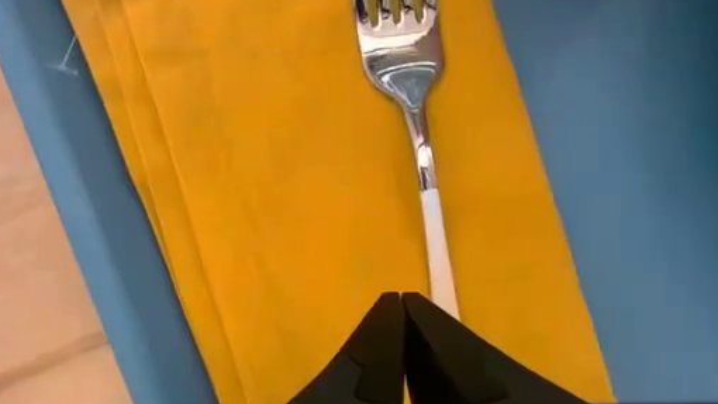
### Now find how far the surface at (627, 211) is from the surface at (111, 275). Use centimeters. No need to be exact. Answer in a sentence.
A straight line from the surface at (111, 275) to the surface at (627, 211) would be 17 centimeters long.

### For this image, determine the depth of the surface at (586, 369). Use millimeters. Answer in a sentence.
In camera coordinates, the surface at (586, 369) has a depth of 145 millimeters.

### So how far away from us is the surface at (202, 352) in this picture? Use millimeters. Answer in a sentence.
The depth of the surface at (202, 352) is 142 millimeters.

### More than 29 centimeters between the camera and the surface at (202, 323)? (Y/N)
N

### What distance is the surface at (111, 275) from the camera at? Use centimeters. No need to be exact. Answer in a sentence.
The surface at (111, 275) lies at roughly 14 centimeters from the camera.

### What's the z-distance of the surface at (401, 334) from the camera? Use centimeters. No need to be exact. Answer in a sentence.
The distance between the lens and the surface at (401, 334) is 8 centimeters.

